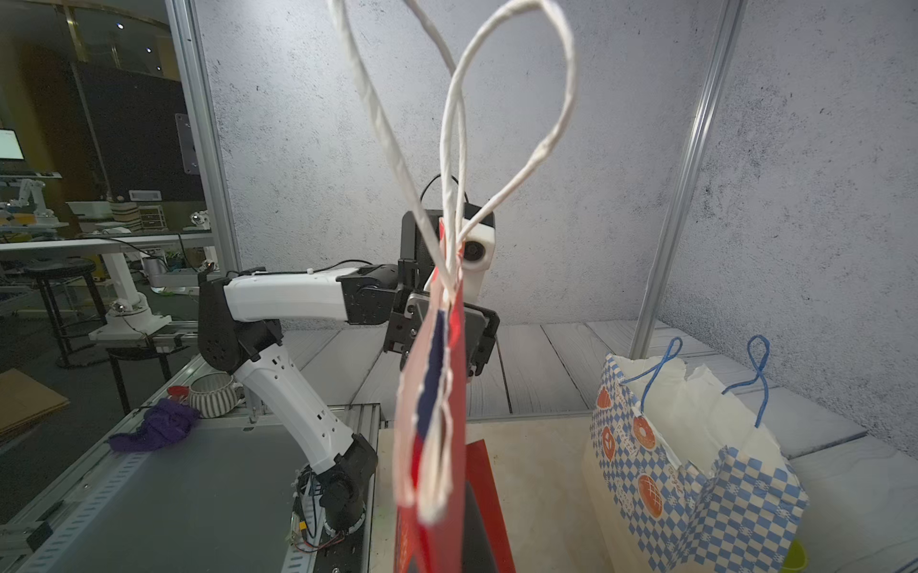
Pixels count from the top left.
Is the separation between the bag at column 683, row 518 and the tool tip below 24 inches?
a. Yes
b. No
a. Yes
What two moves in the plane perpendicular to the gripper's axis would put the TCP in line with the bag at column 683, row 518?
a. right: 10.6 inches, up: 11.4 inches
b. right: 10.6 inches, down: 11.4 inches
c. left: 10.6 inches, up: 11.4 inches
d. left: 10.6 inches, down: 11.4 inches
b. right: 10.6 inches, down: 11.4 inches
